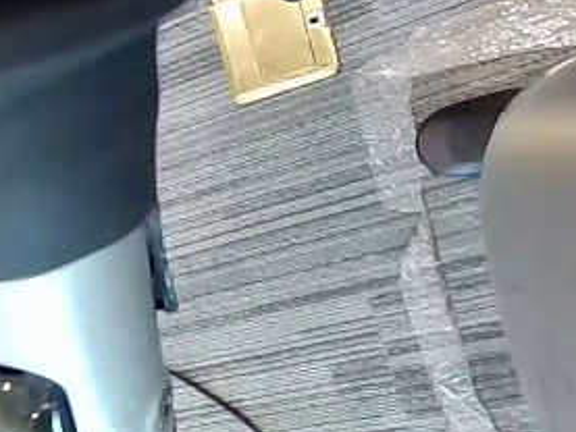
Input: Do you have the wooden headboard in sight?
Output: No.
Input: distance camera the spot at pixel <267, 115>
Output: 25.3 inches.
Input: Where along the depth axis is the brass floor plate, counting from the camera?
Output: 24.4 inches.
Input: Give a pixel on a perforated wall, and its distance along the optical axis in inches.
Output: I can't answer that: there isn't a perforated wall in the photo.
